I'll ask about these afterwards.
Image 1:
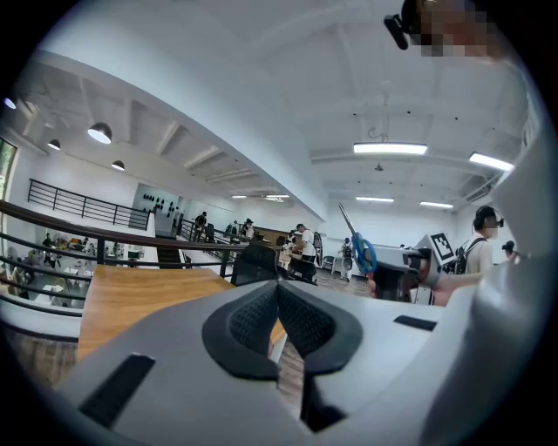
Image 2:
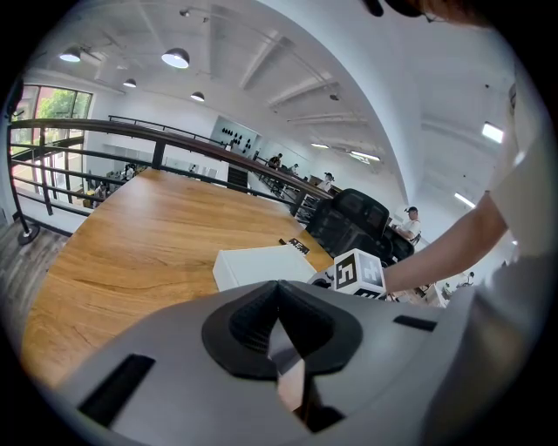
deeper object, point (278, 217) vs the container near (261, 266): Point (278, 217)
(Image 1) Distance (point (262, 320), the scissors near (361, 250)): 0.21 m
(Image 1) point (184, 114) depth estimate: 0.88 m
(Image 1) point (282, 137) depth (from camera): 2.28 m
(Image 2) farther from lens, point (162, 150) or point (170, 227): Point (162, 150)
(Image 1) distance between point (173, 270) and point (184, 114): 1.43 m
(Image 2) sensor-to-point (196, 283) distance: 0.25 m
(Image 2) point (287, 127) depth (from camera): 5.48 m
